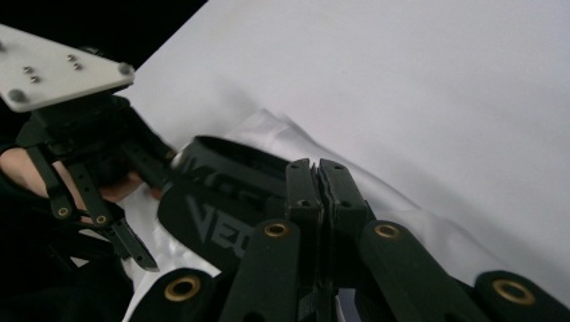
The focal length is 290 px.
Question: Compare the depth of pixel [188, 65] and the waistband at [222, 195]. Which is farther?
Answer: Pixel [188, 65].

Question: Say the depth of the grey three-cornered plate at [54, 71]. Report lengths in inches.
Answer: About 6.7 inches.

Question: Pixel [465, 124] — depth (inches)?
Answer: About 6.4 inches.

